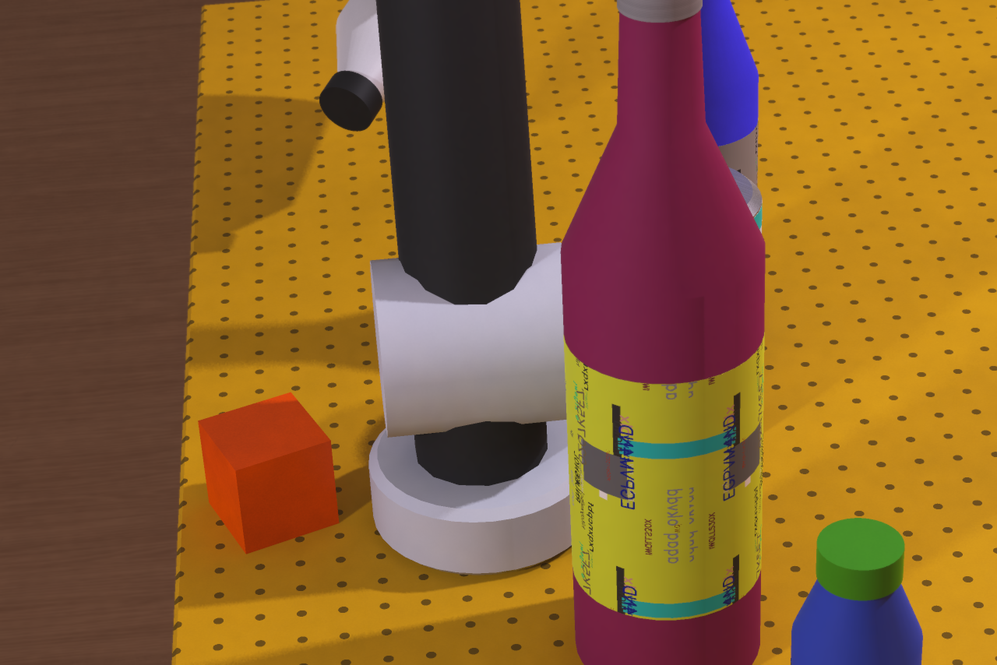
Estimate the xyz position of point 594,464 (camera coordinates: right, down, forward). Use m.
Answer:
(0.037, 0.050, 0.920)

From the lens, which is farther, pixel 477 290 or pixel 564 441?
pixel 564 441

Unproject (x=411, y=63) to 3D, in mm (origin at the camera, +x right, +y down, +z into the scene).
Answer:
(-35, -108, 969)

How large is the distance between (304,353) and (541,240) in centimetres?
15.8

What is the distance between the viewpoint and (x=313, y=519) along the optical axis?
3.507 ft

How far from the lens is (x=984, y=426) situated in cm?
111.7

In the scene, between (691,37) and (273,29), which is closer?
(691,37)

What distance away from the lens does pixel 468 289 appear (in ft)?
3.260

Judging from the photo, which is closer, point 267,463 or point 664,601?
point 664,601

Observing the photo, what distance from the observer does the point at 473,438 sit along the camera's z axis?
102.3 cm

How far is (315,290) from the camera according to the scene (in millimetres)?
1251

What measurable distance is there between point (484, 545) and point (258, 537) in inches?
4.10

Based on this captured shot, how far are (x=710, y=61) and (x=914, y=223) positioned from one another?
0.227m

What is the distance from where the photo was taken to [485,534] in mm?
1024

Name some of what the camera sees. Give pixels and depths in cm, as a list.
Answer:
- cube (269, 472): 104.5 cm

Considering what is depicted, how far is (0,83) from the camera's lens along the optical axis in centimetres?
359.9

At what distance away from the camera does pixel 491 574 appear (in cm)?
103.9

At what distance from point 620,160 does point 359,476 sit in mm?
291
